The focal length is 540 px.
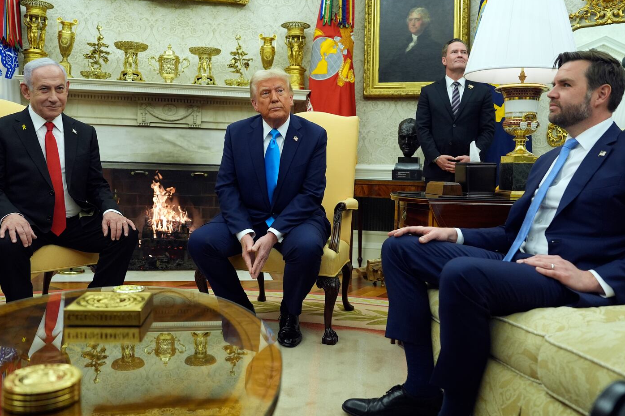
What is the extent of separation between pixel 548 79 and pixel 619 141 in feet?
3.18

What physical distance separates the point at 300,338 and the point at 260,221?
0.64m

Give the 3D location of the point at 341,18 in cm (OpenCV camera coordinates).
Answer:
(25, -164, 467)

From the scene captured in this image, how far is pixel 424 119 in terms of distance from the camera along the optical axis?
4.04 m

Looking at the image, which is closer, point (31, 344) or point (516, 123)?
point (31, 344)

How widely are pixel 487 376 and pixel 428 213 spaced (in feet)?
4.06

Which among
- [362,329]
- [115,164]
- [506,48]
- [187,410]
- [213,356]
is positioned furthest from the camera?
[115,164]

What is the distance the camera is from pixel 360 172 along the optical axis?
513 cm

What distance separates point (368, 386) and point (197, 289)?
1.72 m

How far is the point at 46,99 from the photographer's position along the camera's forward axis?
107 inches

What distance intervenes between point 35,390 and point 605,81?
1835mm

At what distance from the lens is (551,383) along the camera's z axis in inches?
50.9

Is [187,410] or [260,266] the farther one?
[260,266]

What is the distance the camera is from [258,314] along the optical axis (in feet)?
10.6

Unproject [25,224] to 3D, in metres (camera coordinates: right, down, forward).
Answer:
(-1.31, 0.08, 2.43)

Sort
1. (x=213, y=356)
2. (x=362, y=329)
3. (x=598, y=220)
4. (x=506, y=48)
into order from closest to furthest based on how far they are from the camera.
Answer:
(x=213, y=356) < (x=598, y=220) < (x=506, y=48) < (x=362, y=329)

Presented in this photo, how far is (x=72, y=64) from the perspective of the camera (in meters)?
4.68

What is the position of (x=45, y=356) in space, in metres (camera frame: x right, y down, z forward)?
(-0.66, 0.37, 1.32)

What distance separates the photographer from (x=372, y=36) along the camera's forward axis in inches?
195

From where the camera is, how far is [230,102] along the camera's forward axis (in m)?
4.74

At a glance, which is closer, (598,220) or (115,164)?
(598,220)

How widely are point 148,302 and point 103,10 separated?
3.85 meters

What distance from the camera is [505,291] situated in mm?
1525
